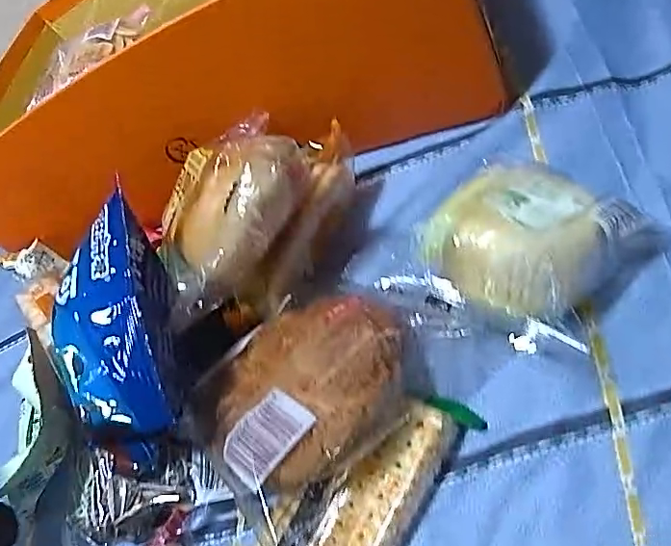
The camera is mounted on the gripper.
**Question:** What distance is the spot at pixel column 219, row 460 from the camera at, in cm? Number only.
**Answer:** 19.7

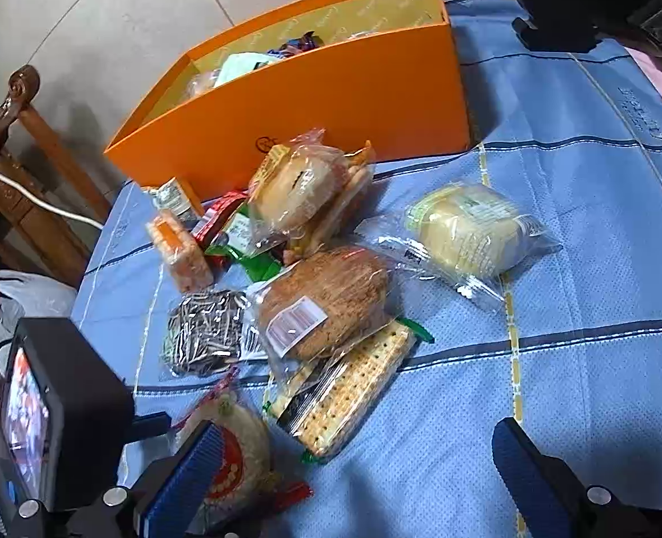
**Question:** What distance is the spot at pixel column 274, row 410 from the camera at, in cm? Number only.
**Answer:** 19.7

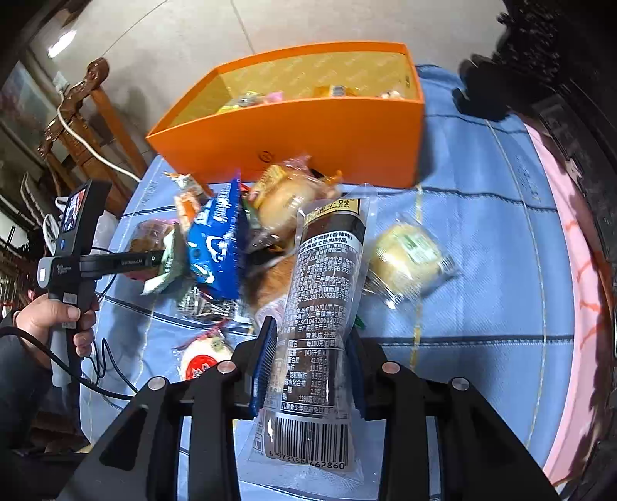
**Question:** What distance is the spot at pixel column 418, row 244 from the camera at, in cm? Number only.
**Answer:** 17.8

